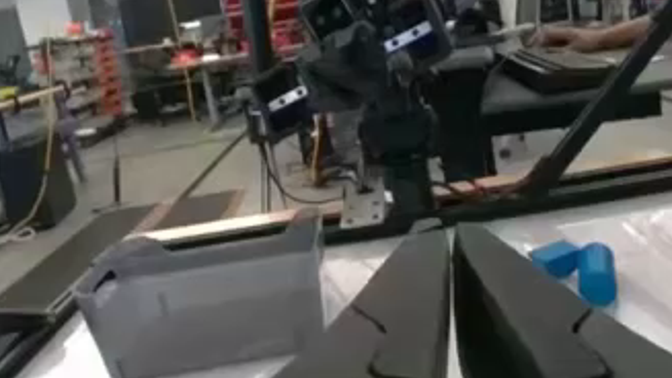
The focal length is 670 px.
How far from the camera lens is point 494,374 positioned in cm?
7.9

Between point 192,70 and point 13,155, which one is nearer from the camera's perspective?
point 13,155

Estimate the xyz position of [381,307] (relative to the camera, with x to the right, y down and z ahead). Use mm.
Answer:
(5, 13, 76)

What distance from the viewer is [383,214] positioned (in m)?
0.61

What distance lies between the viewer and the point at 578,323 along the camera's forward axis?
70 millimetres

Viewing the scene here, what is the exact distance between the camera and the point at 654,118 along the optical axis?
71.5 centimetres

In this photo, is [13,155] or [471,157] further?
[13,155]

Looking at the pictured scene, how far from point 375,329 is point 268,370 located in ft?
1.32

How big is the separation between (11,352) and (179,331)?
0.14 m

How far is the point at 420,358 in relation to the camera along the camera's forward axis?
0.209ft

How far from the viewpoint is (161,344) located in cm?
49.1

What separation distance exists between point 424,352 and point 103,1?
4232mm

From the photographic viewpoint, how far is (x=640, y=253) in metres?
0.47

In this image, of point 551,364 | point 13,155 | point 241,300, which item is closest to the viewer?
point 551,364

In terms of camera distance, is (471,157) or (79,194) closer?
(471,157)

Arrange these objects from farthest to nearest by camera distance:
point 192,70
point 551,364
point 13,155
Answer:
1. point 192,70
2. point 13,155
3. point 551,364

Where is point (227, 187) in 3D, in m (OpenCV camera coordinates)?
(-0.461, -0.010, 2.923)

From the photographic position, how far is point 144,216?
2.83 m

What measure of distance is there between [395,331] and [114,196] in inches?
126.62

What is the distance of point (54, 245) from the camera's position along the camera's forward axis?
278.1 cm

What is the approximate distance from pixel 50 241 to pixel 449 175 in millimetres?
2495

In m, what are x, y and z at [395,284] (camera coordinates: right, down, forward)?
(0.007, 0.011, 0.081)

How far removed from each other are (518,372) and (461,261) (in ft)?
0.08
